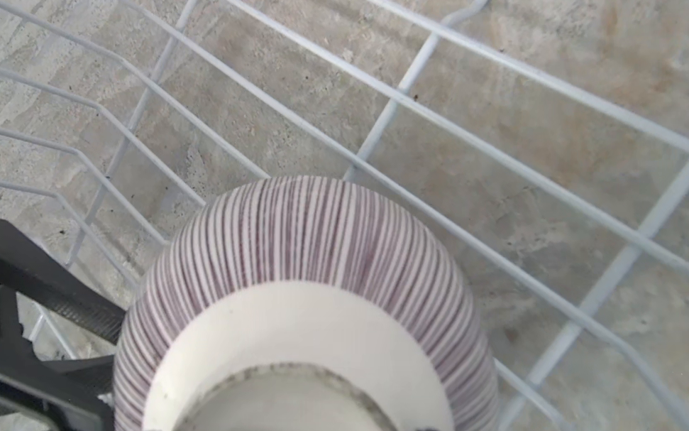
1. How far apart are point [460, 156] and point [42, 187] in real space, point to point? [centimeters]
24.8 centimeters
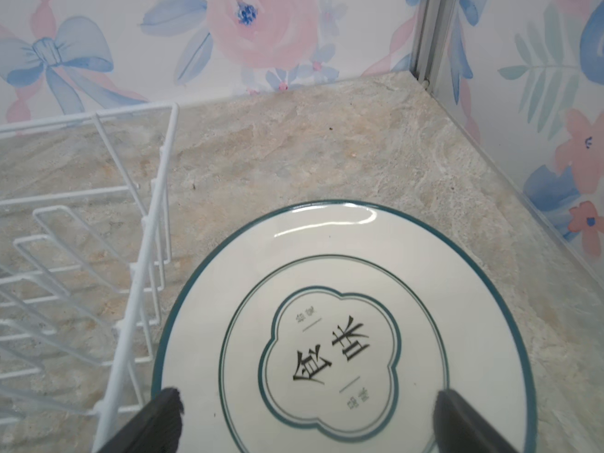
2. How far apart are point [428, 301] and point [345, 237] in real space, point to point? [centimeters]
7.0 centimeters
